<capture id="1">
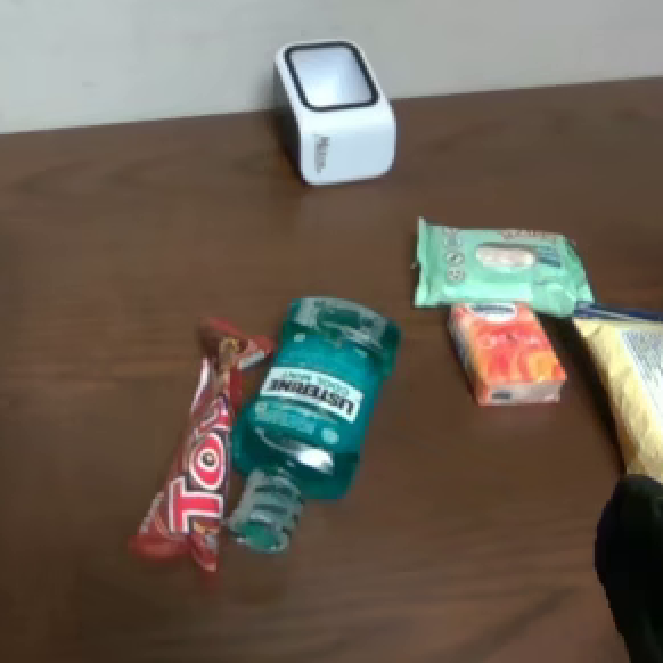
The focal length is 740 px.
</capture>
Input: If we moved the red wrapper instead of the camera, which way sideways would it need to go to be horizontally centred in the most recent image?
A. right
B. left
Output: A
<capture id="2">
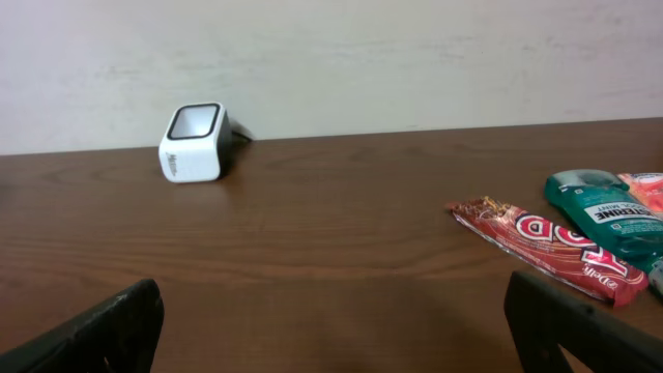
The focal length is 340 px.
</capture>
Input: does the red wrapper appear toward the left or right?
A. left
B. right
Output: B
